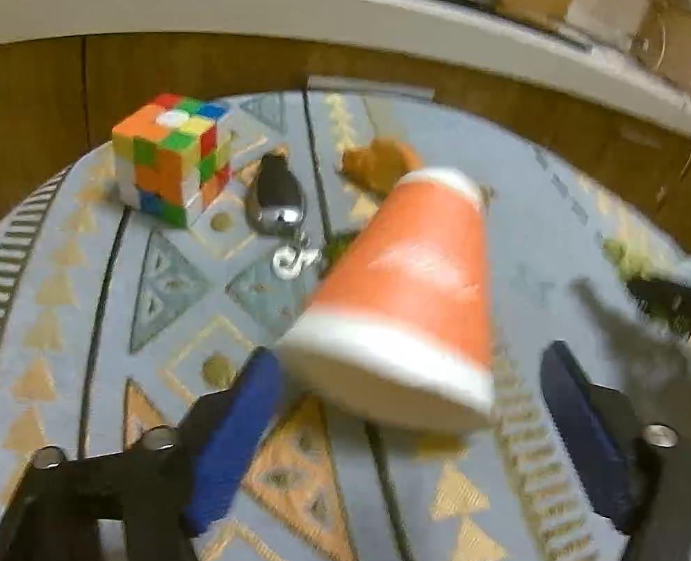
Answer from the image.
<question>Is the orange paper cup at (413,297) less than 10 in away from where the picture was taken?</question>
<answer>Yes</answer>
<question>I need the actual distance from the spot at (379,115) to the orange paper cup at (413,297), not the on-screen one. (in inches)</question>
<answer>11.0 in</answer>
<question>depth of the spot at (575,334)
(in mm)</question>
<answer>243 mm</answer>
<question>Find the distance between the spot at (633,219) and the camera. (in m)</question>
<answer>0.364 m</answer>
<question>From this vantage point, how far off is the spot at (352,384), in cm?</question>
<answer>16.0 cm</answer>
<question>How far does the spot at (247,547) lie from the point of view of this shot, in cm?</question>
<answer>14.2 cm</answer>
